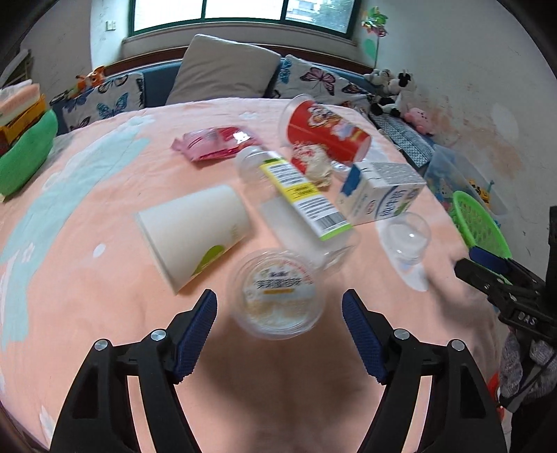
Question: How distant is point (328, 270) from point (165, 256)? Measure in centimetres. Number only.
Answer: 14.1

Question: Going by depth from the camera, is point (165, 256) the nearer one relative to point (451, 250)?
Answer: Yep.

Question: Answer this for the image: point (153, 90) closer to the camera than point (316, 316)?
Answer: Nope.

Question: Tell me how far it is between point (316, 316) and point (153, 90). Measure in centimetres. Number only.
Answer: 131.3

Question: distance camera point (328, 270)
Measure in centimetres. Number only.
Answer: 19.6

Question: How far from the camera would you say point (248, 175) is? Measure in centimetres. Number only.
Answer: 23.5

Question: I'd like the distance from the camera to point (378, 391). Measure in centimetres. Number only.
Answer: 13.0

